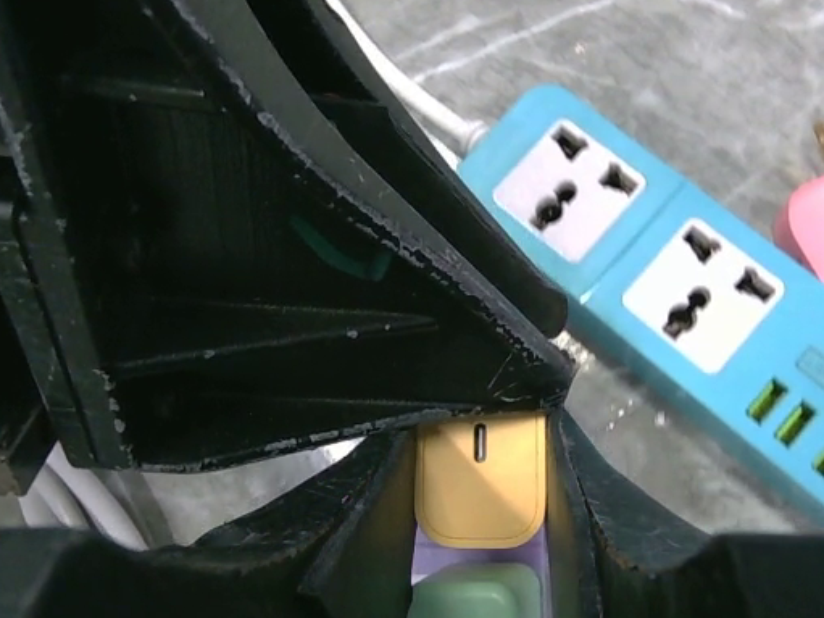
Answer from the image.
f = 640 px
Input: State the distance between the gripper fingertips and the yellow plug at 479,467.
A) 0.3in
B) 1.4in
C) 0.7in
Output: C
